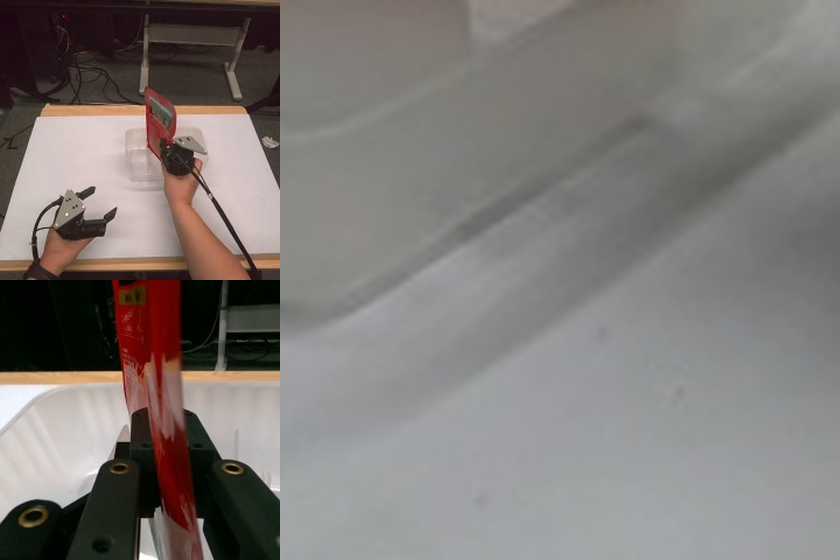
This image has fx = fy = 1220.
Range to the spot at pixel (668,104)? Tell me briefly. Maybe 0.345 metres.
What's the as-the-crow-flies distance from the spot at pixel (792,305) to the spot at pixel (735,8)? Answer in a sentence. It comes to 0.097 metres.
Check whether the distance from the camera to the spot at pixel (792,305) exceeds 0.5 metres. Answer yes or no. no
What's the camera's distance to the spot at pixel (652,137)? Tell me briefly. Around 0.334 metres.
